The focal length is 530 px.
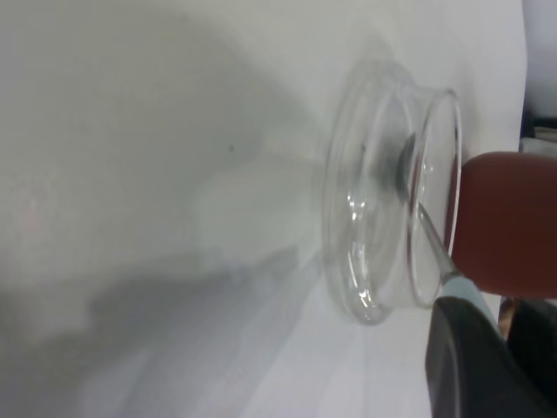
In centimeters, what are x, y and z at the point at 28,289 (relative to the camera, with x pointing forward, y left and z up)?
(6.9, 3.3, -1.0)

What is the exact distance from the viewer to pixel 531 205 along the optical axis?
30.5 centimetres

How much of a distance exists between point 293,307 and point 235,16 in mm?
75

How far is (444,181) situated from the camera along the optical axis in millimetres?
310

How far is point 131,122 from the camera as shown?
0.08 metres

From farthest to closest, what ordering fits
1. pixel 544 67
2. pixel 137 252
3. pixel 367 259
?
1. pixel 544 67
2. pixel 367 259
3. pixel 137 252

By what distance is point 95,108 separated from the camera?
2.97 inches

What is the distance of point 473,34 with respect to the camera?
0.35 m

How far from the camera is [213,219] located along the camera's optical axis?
0.10 metres

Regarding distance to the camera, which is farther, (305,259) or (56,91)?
(305,259)

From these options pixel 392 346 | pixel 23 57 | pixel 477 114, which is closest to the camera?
pixel 23 57

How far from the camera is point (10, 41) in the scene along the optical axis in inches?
2.52

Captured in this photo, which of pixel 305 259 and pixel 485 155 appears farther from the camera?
pixel 485 155

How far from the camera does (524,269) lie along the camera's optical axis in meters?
0.31

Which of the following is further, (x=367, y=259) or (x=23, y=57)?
(x=367, y=259)

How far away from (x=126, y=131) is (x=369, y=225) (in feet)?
0.42

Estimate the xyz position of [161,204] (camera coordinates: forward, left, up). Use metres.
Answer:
(0.090, 0.021, 0.002)

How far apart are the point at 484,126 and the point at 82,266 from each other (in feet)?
1.42

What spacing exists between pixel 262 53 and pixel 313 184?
0.142 feet

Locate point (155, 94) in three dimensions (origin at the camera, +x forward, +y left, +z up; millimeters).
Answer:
(86, 21, 19)

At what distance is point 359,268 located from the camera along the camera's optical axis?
190 millimetres

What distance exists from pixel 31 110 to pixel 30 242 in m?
0.02

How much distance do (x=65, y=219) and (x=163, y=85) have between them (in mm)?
28
